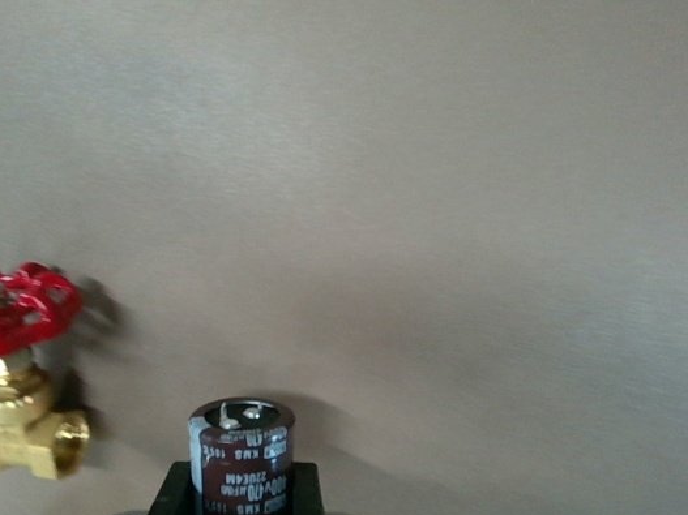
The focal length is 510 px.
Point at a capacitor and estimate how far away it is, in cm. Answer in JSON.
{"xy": [239, 436], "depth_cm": 13.5}
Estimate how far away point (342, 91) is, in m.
0.16
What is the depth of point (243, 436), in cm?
13.5
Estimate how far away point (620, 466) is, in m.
0.16
